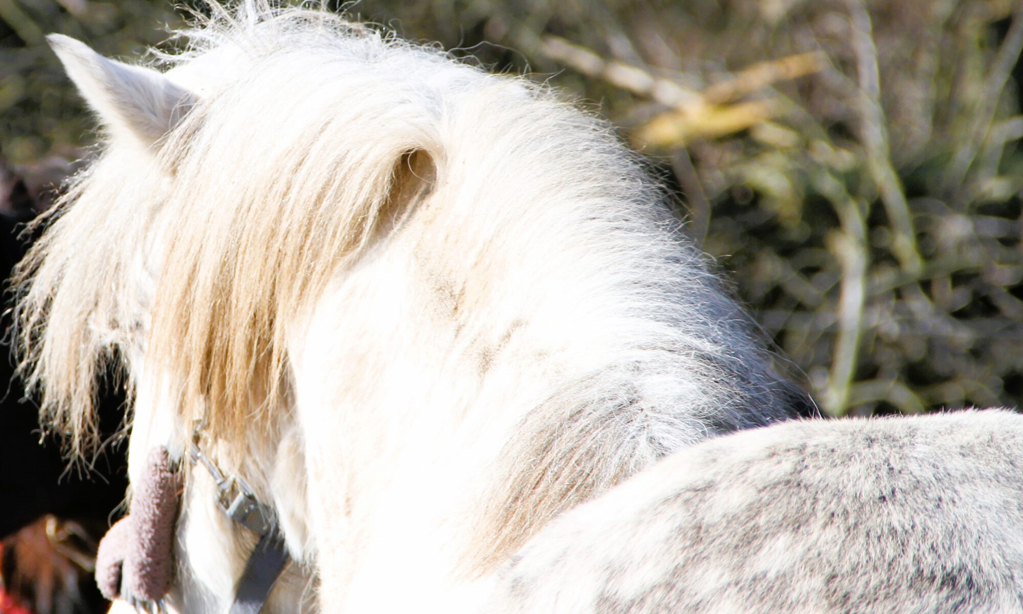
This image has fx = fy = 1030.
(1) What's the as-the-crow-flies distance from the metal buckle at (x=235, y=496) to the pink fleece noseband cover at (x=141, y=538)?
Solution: The distance is about 0.100 m.
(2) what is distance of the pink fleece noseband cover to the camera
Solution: Roughly 0.953 m.
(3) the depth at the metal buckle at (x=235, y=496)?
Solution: I'd say 0.939 m.
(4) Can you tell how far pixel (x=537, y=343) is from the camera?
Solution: Its depth is about 0.740 m.
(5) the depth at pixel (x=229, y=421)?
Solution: The camera is 0.898 m from pixel (x=229, y=421).
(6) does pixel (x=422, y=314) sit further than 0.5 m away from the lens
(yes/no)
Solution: yes
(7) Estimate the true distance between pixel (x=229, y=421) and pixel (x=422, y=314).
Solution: About 0.232 m.
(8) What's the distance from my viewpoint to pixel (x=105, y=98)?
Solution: The depth is 0.832 m.
